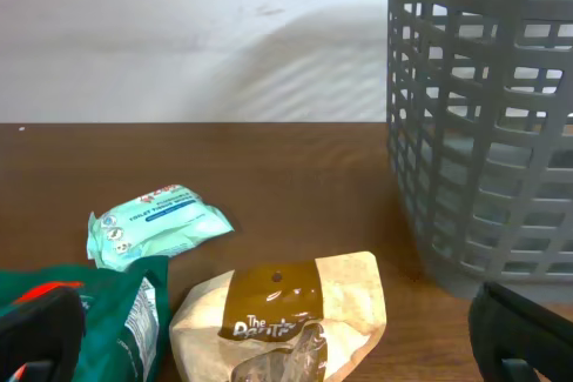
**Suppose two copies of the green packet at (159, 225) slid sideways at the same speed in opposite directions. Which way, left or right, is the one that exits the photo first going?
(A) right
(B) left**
B

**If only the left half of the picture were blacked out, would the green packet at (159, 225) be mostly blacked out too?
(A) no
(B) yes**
B

